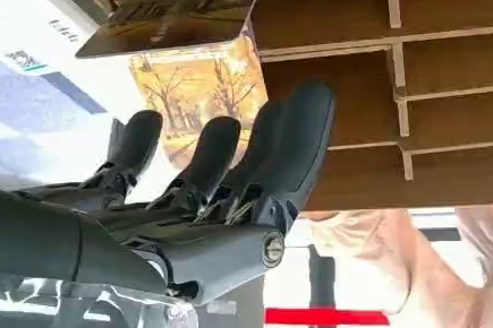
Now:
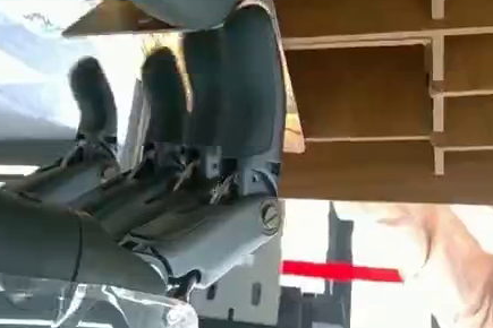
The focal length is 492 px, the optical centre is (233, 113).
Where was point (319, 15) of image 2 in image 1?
[291, 29]
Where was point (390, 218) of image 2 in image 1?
[368, 252]
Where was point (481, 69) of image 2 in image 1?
[437, 73]
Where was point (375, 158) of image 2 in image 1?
[350, 168]
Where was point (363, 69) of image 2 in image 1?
[333, 84]
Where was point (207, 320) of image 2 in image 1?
out of view
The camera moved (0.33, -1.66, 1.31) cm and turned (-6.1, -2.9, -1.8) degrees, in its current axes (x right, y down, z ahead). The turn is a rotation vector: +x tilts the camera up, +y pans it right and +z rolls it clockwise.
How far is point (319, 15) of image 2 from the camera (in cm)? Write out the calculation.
Match in image 1: (291, 29)
Lens distortion: small
With the camera's turn undone = (291, 29) rotated by (6.1, 2.9, 1.8) degrees = (322, -25)
Disparity in y = -25 - 15 = -40 px
Pixels from centre = -25 - 113 = -138 px
Depth = (focal length · move down - pixels from centre · move ahead) / disparity = (492 · (-1.66) - (-138) · 1.31) / (-40) = (-816.72 - (-180.78)) / (-40) = -635.94 / (-40) = 15.9 cm
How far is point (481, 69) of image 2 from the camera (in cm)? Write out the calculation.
Match in image 1: (437, 73)
Lens distortion: small
With the camera's turn undone = (437, 73) rotated by (6.1, 2.9, 1.8) degrees = (472, 25)
Disparity in y = 25 - 69 = -44 px
Pixels from centre = 25 - 113 = -88 px
Depth = (focal length · move down - pixels from centre · move ahead) / disparity = (492 · (-1.66) - (-88) · 1.31) / (-44) = (-816.72 - (-115.28)) / (-44) = -701.44 / (-44) = 15.9 cm
